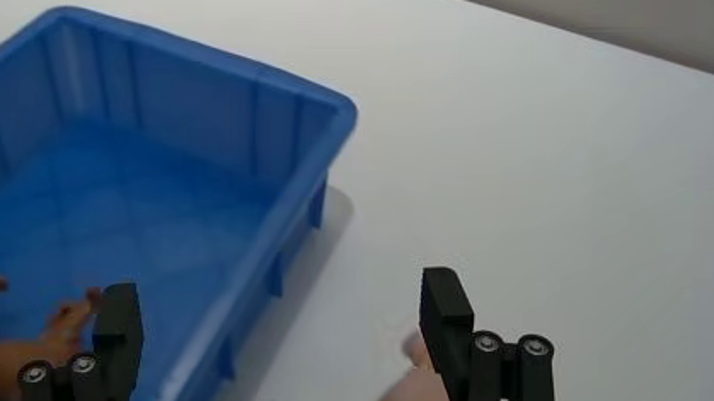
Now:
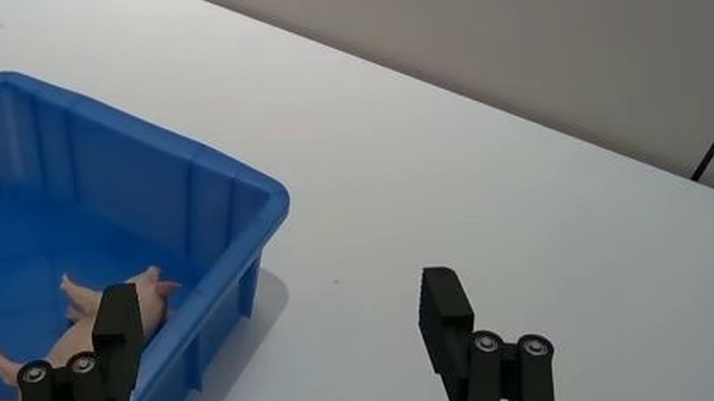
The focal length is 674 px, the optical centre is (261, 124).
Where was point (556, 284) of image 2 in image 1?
[612, 187]
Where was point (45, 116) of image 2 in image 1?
[106, 48]
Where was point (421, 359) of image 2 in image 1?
[487, 260]
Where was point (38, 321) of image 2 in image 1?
[118, 242]
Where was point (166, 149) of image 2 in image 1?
[231, 70]
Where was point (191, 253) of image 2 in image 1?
[257, 173]
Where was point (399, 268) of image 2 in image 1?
[458, 179]
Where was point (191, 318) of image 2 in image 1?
[278, 222]
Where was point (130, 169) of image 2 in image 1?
[194, 94]
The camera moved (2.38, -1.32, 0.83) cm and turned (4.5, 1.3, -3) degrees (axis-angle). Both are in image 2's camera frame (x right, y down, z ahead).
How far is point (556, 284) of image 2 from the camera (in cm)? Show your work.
Same point in image 1: (612, 187)
Lens distortion: small
With the camera's turn undone = (612, 187) rotated by (-4.5, -1.3, 3) degrees = (592, 258)
Shift in x = 592 − 556 = 36 px
Pixels from centre = 592 − 261 = 331 px
Depth = (focal length × move right − pixels from centre × move ahead) ÷ shift = (674 × 2.38 − 331 × 0.83) ÷ 36 = (1604.12 − 274.73) ÷ 36 = 1329.39 ÷ 36 = 36.9 cm
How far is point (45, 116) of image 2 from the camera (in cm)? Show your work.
Same point in image 1: (106, 48)
Lens distortion: small
With the camera's turn undone = (106, 48) rotated by (-4.5, -1.3, 3) degrees = (94, 93)
Shift in x = 94 − 45 = 49 px
Pixels from centre = 94 − 261 = -167 px
Depth = (focal length × move right − pixels from centre × move ahead) ÷ shift = (674 × 2.38 − (-167) × 0.83) ÷ 49 = (1604.12 − (-138.61)) ÷ 49 = 1742.73 ÷ 49 = 35.6 cm
